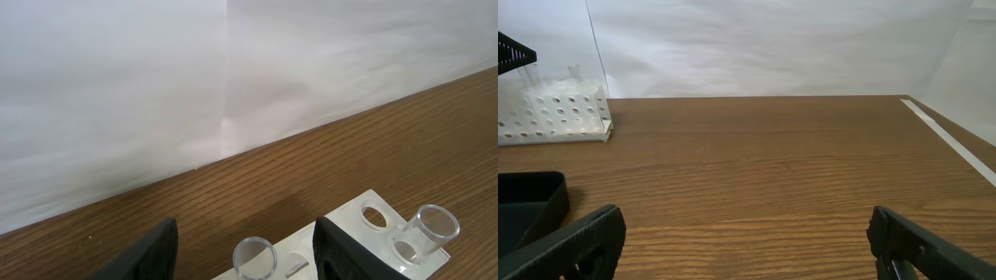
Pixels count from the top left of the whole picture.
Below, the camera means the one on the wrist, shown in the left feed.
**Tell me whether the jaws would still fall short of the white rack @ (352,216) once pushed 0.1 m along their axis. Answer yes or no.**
No

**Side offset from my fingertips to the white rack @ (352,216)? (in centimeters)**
About 6.2 cm right.

